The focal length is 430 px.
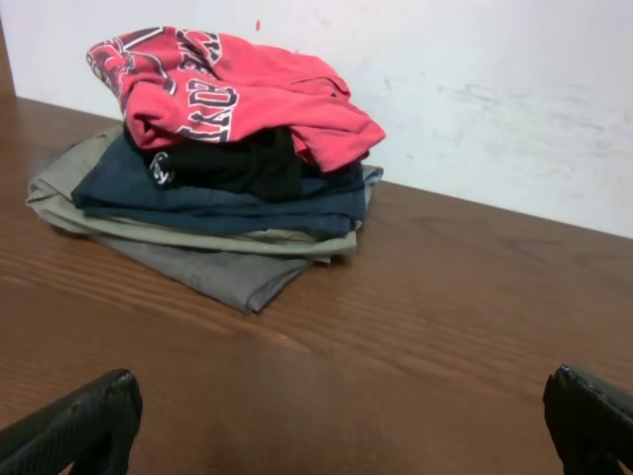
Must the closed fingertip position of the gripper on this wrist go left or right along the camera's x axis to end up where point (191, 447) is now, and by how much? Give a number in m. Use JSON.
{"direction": "left", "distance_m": 0.076}

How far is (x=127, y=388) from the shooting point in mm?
95

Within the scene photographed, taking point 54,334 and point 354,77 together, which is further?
point 354,77

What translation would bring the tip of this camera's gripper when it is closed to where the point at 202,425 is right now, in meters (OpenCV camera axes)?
(-0.073, 0.078, 0.164)

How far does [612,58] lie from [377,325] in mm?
423

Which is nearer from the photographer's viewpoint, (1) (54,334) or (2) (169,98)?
(1) (54,334)

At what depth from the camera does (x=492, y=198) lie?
1.928 ft

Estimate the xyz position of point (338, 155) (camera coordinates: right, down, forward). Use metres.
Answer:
(0.019, -0.071, 0.370)

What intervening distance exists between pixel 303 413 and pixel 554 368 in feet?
0.709

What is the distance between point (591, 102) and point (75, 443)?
0.602m

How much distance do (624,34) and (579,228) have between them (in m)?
0.251

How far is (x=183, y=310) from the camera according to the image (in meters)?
0.335

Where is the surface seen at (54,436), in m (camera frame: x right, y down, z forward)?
(-0.042, 0.032, 0.071)

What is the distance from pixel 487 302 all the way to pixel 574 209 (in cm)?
27.8

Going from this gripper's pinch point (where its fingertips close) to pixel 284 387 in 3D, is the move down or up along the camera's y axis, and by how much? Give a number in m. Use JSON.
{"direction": "down", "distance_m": 0.067}

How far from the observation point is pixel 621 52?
0.466 m

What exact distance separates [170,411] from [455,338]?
22.5cm

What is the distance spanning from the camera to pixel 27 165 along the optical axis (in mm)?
486

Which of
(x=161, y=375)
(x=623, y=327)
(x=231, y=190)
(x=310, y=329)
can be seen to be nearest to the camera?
(x=161, y=375)

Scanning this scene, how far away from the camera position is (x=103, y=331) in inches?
12.08

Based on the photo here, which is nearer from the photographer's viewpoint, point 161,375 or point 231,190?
point 161,375

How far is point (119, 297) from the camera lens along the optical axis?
1.107ft

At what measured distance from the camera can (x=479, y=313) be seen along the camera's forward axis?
0.388m

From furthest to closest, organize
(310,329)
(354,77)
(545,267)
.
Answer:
(354,77) → (545,267) → (310,329)

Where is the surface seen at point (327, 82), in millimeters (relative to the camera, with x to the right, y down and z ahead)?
(12, -155, 428)

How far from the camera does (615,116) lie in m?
0.501

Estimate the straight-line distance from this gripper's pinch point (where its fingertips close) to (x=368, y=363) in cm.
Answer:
23.4
